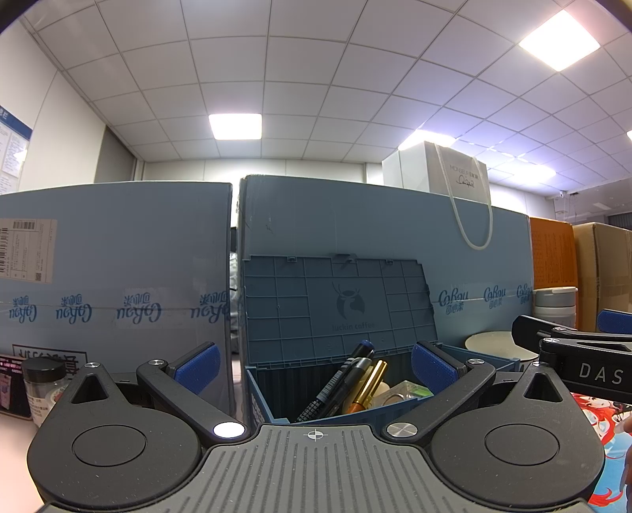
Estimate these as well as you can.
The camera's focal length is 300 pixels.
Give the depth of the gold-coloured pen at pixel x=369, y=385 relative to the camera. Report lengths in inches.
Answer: ~5.9 inches
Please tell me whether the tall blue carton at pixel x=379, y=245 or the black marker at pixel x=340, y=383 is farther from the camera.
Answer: the tall blue carton
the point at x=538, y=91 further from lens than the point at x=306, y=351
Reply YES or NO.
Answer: YES
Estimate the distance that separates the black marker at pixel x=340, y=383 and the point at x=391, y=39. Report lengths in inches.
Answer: ~92.9 inches
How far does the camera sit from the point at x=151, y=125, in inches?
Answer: ~102.6 inches
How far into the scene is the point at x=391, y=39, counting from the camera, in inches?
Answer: ~63.4 inches
